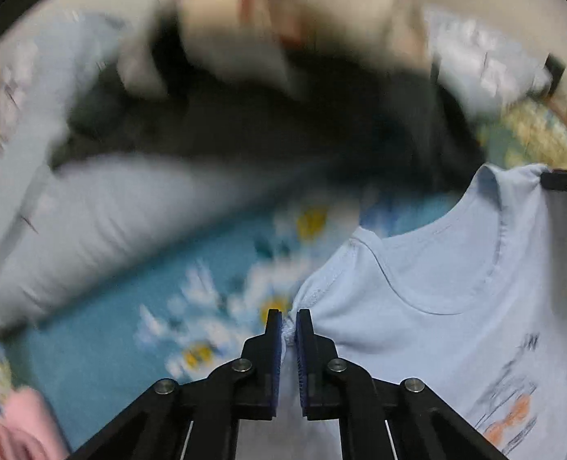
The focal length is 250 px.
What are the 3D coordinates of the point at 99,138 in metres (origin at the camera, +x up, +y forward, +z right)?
(0.104, 0.204, -0.198)

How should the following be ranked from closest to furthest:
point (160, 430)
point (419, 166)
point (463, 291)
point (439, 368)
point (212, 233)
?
point (160, 430) < point (439, 368) < point (463, 291) < point (419, 166) < point (212, 233)

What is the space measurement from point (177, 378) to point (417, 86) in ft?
0.93

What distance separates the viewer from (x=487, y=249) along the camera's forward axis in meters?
0.15

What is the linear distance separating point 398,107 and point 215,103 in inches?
5.28

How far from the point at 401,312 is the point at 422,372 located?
45mm

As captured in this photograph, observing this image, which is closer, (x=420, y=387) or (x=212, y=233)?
(x=420, y=387)

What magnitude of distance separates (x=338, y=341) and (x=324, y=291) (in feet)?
0.11

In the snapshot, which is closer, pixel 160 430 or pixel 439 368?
pixel 160 430

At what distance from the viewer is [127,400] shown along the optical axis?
138 millimetres

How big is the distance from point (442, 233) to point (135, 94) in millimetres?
288

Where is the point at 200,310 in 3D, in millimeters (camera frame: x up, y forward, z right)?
(-62, 179, -65)

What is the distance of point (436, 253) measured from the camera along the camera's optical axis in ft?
0.51

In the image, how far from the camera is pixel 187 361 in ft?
0.52

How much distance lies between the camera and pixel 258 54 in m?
0.12

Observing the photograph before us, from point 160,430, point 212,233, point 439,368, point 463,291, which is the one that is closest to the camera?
point 160,430

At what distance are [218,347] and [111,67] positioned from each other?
1.127ft

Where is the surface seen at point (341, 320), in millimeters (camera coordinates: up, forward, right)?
(-57, 148, 37)

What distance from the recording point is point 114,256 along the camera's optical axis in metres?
0.17

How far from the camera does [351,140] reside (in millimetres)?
154

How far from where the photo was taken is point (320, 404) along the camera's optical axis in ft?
0.21

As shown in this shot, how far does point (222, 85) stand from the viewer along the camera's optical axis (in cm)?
17.1

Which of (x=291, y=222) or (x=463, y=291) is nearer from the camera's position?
(x=463, y=291)
